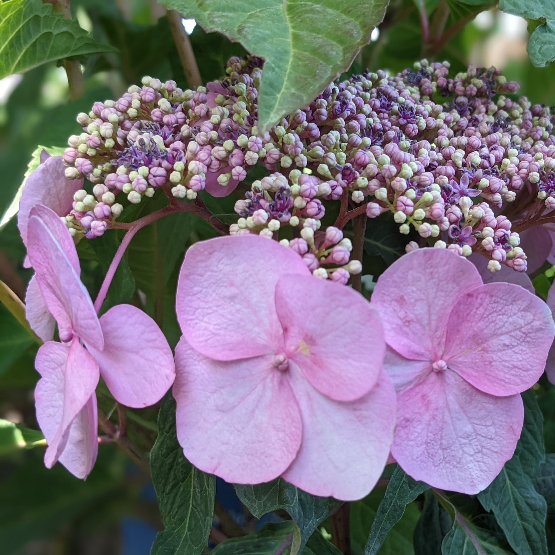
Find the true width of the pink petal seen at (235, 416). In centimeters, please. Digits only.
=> 2.2
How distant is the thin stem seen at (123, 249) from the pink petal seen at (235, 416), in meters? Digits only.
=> 0.039
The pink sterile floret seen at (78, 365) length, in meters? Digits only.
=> 0.046
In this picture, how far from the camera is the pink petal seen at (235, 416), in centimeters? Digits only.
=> 15.2
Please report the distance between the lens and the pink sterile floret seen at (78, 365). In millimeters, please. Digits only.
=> 156
